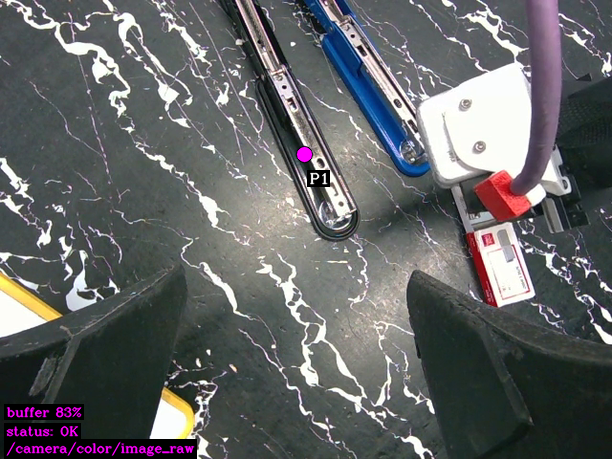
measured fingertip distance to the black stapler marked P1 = 18.1 cm
